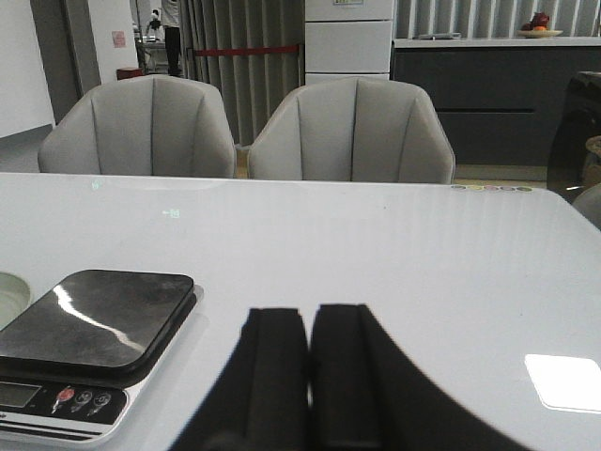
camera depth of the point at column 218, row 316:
47.6 centimetres
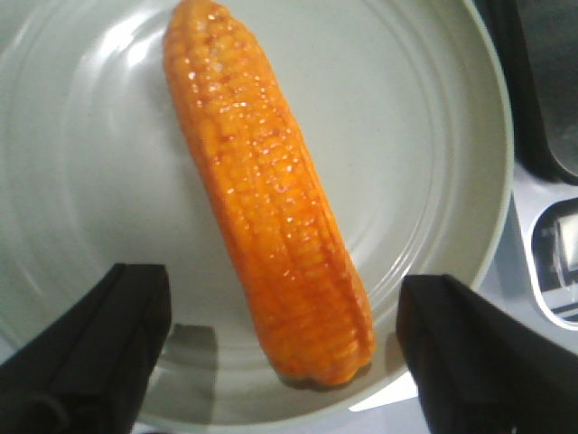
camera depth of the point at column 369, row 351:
13.9 centimetres
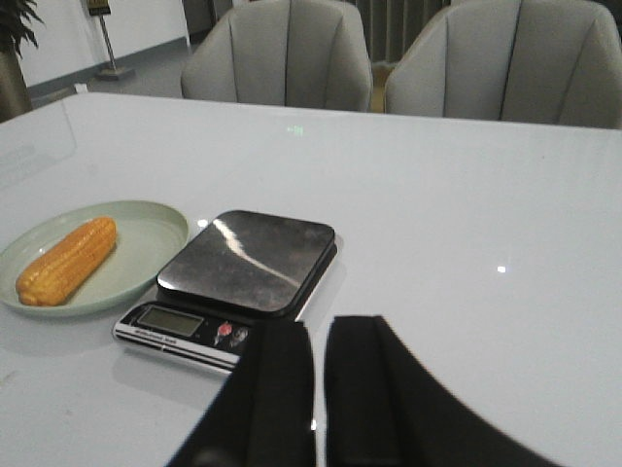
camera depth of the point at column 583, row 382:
36.2 centimetres
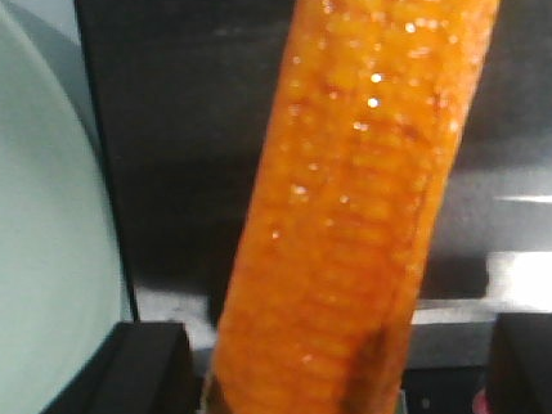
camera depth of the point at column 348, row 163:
10.8 centimetres
